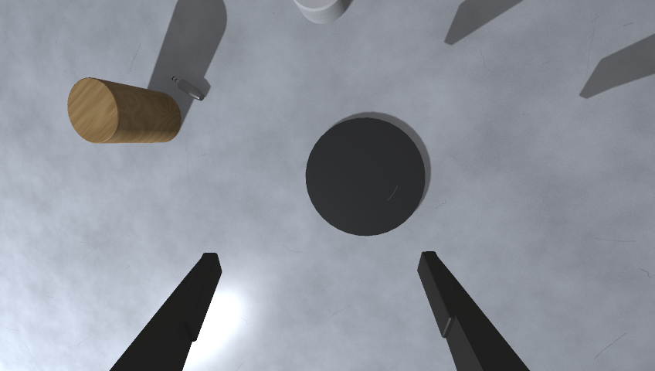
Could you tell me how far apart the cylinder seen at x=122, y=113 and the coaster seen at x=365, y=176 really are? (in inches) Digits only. 7.4
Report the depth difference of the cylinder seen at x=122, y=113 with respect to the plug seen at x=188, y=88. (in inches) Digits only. -1.6
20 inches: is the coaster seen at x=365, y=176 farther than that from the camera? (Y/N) N
